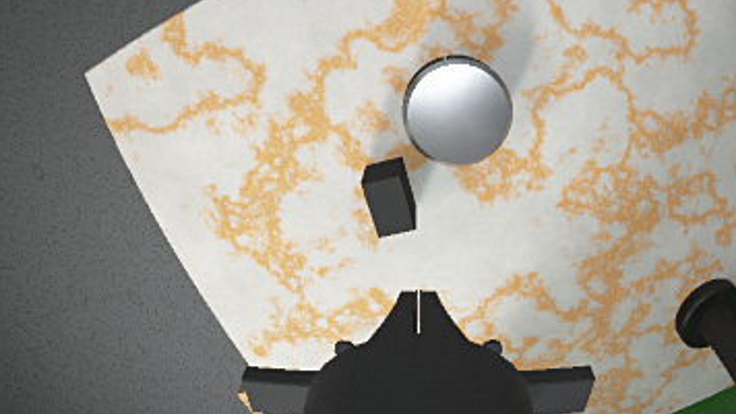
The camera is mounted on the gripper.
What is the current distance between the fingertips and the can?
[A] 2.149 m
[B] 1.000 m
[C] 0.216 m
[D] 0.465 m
[C]
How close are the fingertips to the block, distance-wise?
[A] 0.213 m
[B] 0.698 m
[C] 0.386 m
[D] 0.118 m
[A]
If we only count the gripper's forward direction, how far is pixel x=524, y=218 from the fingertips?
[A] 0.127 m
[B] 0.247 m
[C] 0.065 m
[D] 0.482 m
[B]
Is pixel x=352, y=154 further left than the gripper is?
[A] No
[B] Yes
[B]
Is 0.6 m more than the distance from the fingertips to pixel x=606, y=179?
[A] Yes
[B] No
[A]
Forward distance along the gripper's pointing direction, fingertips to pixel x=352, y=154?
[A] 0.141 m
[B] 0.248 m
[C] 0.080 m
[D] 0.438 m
[B]
